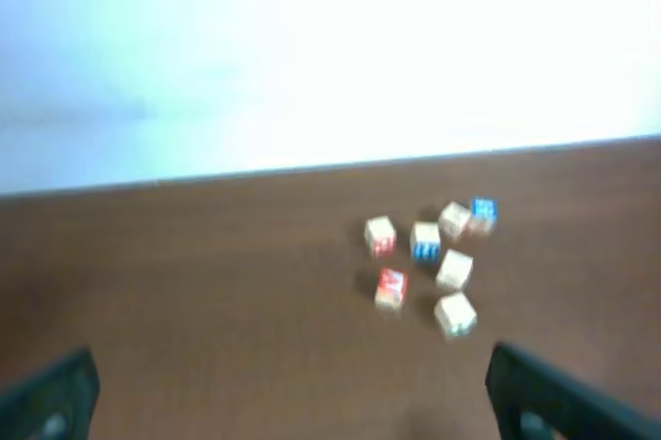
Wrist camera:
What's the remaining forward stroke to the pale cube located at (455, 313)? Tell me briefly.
Roughly 27.9 cm.

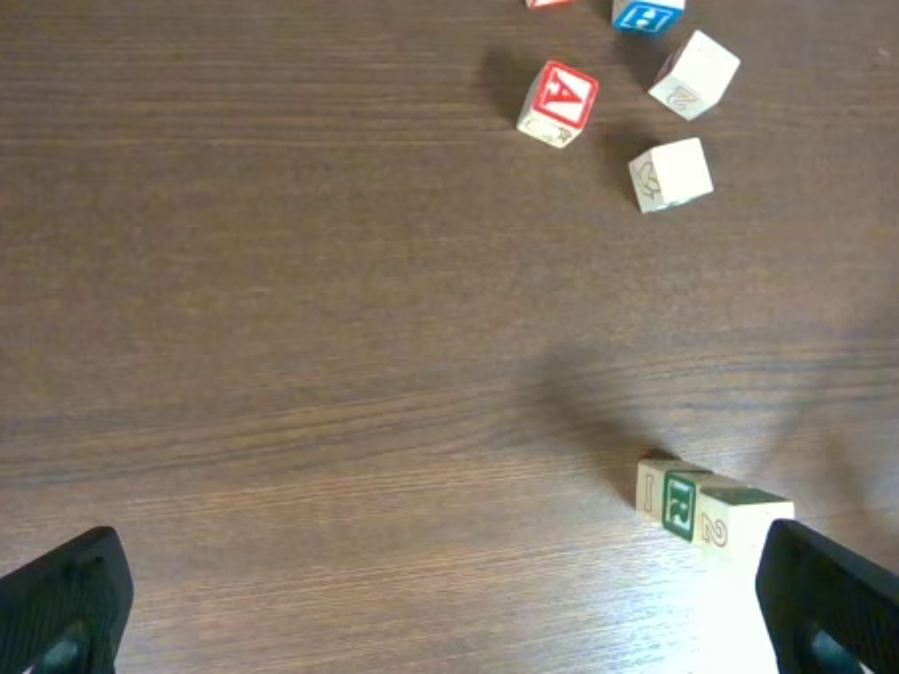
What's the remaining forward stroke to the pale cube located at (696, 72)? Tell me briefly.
Roughly 30.6 cm.

